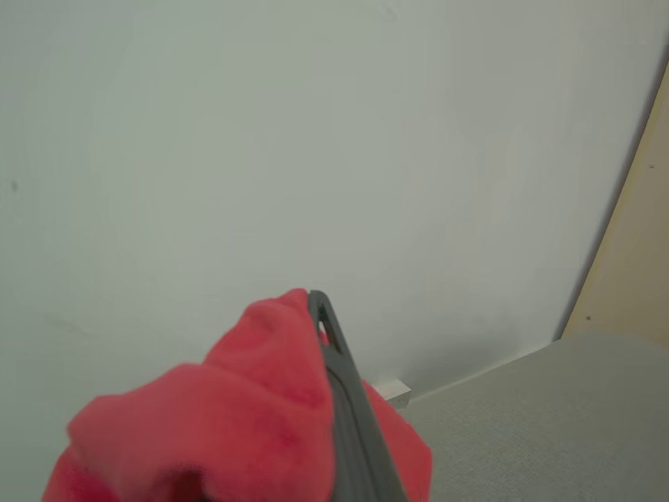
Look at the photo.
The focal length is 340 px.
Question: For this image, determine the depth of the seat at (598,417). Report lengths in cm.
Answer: 40.4 cm

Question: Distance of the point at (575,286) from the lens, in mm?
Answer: 923 mm

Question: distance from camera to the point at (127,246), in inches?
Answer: 14.8 in

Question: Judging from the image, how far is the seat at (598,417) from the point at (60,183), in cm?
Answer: 66.2 cm

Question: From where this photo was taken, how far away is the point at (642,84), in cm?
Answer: 71.8 cm

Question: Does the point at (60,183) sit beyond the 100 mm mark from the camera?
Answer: yes

